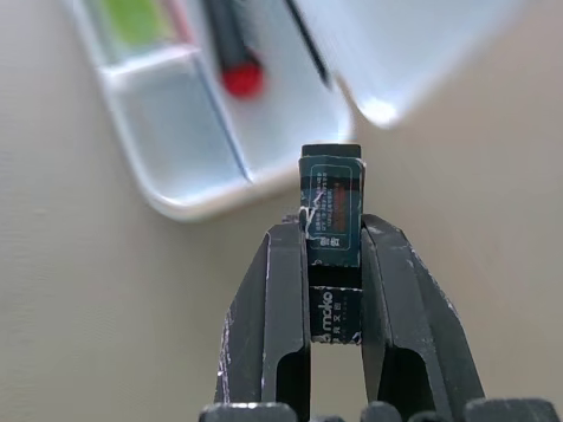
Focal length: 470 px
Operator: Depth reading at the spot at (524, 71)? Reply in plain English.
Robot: The spot at (524, 71) appears at a camera distance of 8.7 inches.
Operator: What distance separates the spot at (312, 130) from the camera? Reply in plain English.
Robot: The distance from the camera to the spot at (312, 130) is 7.5 inches.
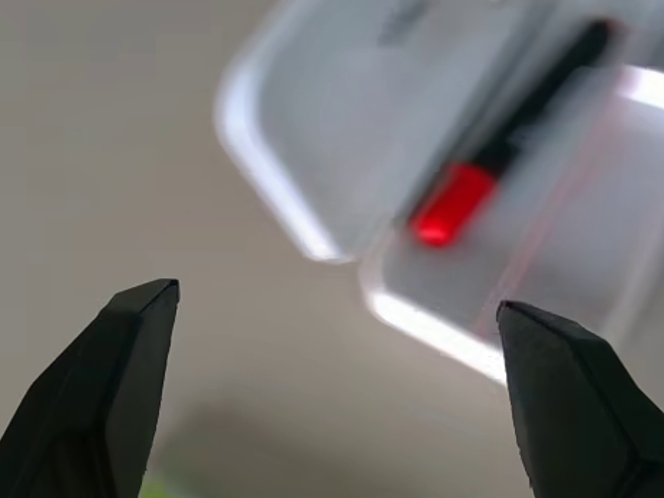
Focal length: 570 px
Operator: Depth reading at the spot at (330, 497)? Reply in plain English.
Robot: The spot at (330, 497) appears at a camera distance of 7.4 inches.
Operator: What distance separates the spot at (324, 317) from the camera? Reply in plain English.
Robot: The distance from the camera to the spot at (324, 317) is 8.8 inches.
